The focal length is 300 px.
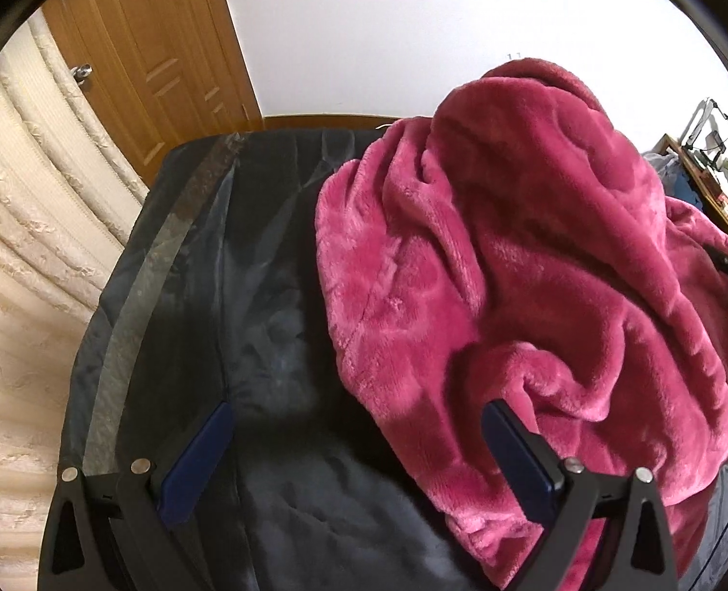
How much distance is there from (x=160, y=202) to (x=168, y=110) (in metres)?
0.782

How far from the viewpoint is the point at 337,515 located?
0.466ft

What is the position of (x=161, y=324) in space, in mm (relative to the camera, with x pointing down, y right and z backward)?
(22, -168, -206)

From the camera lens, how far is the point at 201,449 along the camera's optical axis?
0.075 m

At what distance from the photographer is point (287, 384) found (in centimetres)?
18.4

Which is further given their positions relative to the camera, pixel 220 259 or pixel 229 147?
pixel 229 147

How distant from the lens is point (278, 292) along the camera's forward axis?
0.706ft

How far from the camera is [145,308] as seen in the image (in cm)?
21.4

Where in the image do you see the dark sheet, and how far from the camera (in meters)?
[276, 286], 0.217 meters

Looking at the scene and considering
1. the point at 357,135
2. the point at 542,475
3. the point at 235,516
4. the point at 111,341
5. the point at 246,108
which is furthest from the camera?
the point at 246,108

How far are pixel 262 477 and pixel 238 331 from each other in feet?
0.342

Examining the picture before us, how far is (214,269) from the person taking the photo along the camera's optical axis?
227 mm

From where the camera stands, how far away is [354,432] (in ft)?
0.552

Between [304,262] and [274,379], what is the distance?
0.091m

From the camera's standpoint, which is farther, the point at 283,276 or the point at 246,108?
the point at 246,108

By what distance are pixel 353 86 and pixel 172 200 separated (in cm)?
121.9

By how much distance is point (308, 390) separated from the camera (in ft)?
0.597

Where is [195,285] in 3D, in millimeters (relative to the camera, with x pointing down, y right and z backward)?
(-10, -141, -222)
